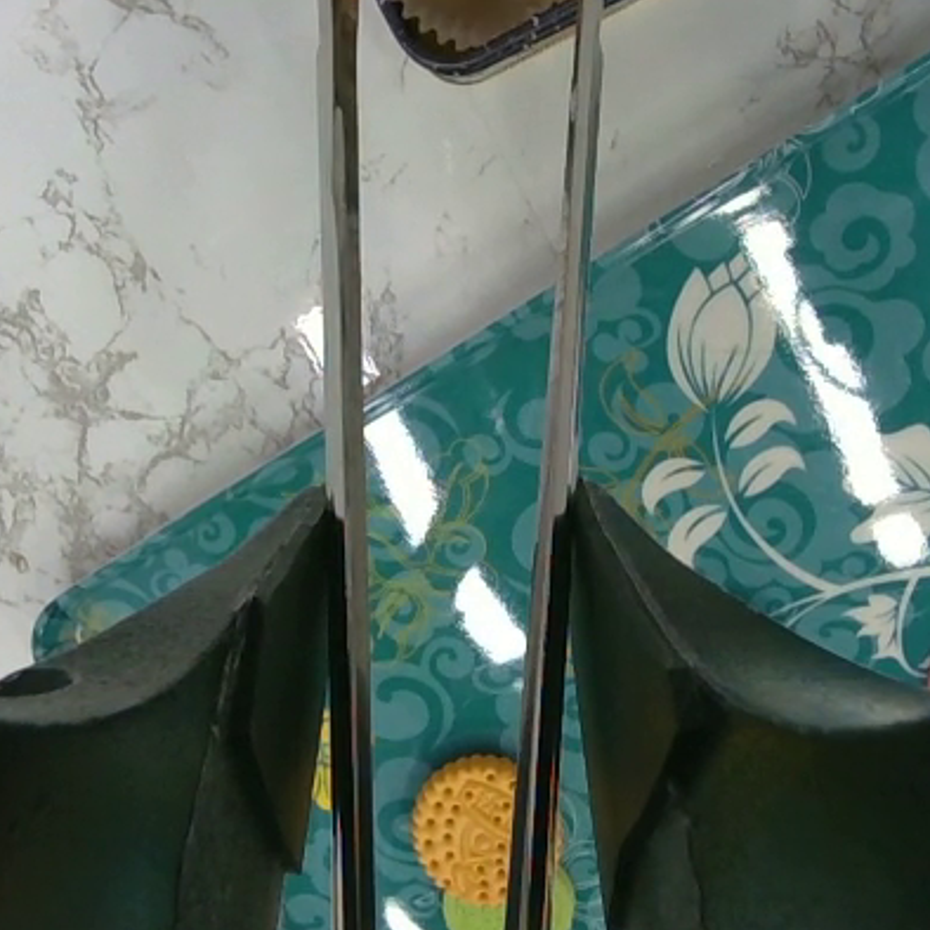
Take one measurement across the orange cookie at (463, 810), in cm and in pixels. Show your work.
True span: about 4.5 cm
Edge pixels: (457, 896), (467, 759)
Span in the image = sqrt((467 - 457)^2 + (896 - 759)^2) = 137 px
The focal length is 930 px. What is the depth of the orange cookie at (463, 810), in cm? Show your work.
Depth = focal length * true span / span in the image = 930 * 4.5 / 137 = 30.5 cm
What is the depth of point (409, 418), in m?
0.28
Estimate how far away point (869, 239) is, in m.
0.26
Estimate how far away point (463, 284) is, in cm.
27.1
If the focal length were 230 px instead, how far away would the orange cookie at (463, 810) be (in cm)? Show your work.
Depth = focal length * true span / span in the image = 230 * 4.5 / 137 = 7.6 cm
